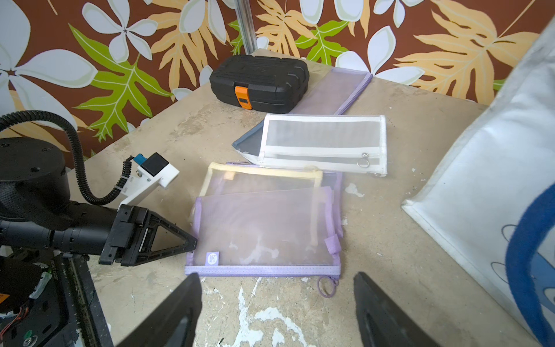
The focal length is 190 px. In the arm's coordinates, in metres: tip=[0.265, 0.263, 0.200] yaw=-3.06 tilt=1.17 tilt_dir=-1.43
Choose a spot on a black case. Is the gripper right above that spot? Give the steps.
Black case: at (274, 78)
Where the gripper would land: (299, 324)
Error right in the picture ≈ -0.023 m
Error up in the picture ≈ 0.420 m
Picture right, in the arm's axes = (cos(yaw), sin(yaw)) = (cos(-3.06), sin(-3.06)) = (-0.997, -0.082)
Picture up, in the arm's axes = (-sin(yaw), cos(yaw)) = (0.082, -0.997)
Move = error right · picture right + error up · picture up = -0.023 · (-0.997, -0.082) + 0.420 · (0.082, -0.997) = (0.057, -0.417) m
New position = tip + move = (0.265, 0.263) + (0.057, -0.417) = (0.322, -0.154) m
Length of the move = √(0.057² + (-0.417)²) = 0.421 m
Lined up (within 0.02 m)? 0.421 ≥ 0.02, so no
